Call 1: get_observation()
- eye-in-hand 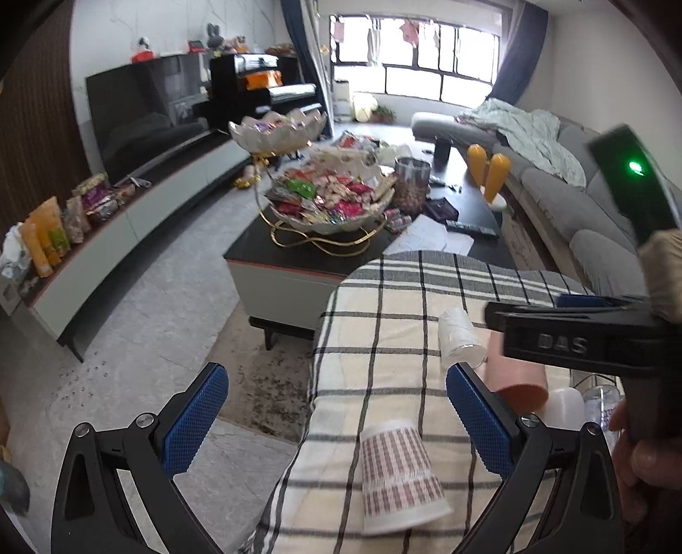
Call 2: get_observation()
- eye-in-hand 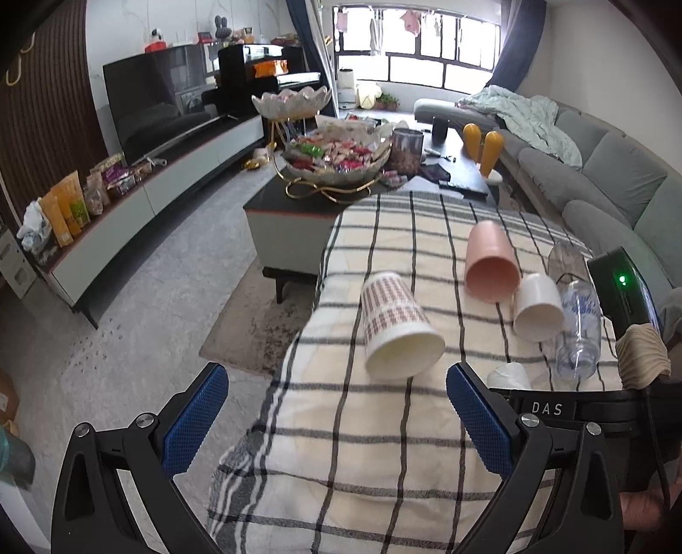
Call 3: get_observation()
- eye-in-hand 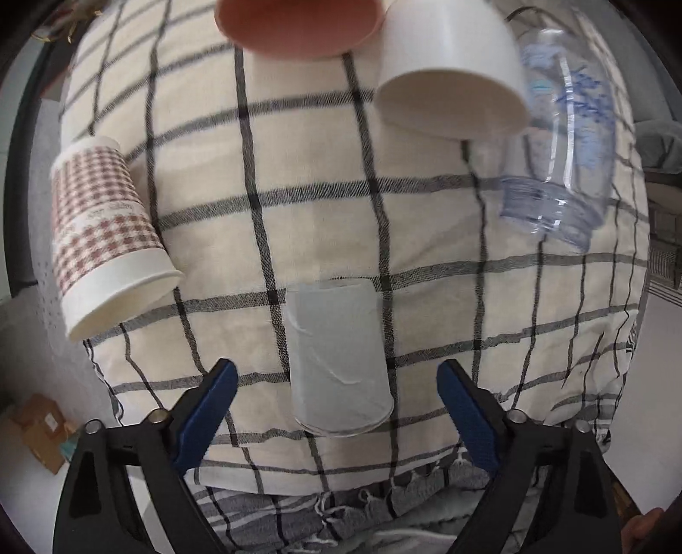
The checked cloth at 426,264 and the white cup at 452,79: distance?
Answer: 9.3 centimeters
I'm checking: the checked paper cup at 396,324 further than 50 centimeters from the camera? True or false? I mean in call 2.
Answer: false
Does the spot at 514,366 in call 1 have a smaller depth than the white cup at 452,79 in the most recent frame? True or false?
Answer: false
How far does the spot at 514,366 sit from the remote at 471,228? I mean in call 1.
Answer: 51.2 centimeters
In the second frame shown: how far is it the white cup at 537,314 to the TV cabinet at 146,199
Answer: 152.0 centimeters
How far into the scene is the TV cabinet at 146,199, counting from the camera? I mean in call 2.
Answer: 104.0 centimeters
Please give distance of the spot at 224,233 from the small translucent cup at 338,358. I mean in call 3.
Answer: 8.6 centimeters
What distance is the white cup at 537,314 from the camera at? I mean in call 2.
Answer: 23.4 centimeters
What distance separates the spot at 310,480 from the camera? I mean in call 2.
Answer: 17.0 centimeters
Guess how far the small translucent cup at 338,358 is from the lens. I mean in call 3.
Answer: 10.0 centimeters
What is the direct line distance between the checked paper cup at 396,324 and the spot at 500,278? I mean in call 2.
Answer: 17.7 centimeters
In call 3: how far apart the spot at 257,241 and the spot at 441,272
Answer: 9.9 centimeters
